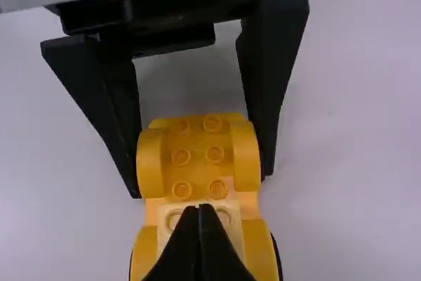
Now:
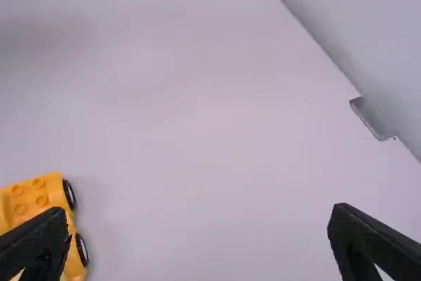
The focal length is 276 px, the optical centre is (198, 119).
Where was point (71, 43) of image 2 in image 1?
out of view
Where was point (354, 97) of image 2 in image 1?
out of view
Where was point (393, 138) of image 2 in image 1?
out of view
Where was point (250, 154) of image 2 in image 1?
out of view
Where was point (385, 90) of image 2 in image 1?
out of view
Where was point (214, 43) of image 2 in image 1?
out of view
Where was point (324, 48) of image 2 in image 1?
out of view
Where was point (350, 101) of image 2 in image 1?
out of view
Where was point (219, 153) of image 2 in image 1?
out of view
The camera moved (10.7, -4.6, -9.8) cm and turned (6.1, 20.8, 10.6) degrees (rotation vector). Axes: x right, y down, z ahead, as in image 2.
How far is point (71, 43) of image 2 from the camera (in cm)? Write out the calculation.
In image 1: out of view, so can't triangulate
Depth ~ 35.2 cm
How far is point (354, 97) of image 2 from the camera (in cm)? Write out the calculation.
In image 1: out of view, so can't triangulate
Depth ~ 37.9 cm
